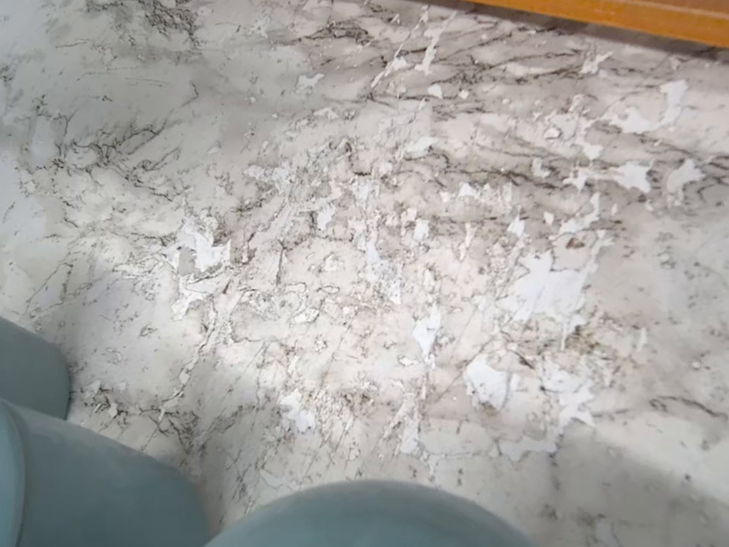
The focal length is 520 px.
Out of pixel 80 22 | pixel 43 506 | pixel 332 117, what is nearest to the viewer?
pixel 43 506

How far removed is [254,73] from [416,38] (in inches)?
3.64

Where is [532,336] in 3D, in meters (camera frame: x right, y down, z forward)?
(0.054, 0.020, 0.166)

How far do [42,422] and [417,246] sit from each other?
13.3 cm

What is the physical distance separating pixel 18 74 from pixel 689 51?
45.4 cm

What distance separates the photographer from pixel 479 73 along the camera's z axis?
232mm

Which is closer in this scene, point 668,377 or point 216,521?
point 668,377

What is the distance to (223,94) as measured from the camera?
0.977ft

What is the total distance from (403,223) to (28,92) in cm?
34.5

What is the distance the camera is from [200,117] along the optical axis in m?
0.297

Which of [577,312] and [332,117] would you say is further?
[332,117]

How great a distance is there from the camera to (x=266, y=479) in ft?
0.574

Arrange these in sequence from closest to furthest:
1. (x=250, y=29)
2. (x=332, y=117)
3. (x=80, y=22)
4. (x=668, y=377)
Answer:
1. (x=668, y=377)
2. (x=332, y=117)
3. (x=250, y=29)
4. (x=80, y=22)

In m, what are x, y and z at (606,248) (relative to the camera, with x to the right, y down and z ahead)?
(0.078, -0.007, 0.172)

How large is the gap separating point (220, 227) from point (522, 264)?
140mm

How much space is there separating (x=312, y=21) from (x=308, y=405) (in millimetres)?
206

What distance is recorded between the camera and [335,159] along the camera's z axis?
24.0 cm

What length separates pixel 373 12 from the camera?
0.925ft

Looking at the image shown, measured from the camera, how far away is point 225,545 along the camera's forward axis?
7.2 cm

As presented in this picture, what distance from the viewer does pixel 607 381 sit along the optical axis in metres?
0.151

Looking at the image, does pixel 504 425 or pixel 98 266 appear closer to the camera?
pixel 504 425

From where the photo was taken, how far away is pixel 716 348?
145 millimetres

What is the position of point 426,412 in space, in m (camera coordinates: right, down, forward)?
(0.020, 0.043, 0.166)
